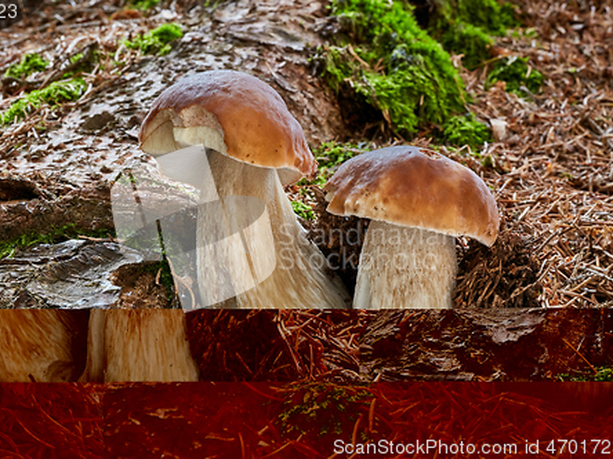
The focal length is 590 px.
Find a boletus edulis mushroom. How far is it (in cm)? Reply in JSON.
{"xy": [239, 175], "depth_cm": 35.9}
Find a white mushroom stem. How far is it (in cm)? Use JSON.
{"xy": [258, 244], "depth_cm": 35.1}
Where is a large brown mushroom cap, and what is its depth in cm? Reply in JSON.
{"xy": [232, 119], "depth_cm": 31.3}
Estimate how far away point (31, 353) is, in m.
0.350
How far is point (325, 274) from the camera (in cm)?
36.1
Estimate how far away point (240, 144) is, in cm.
31.3
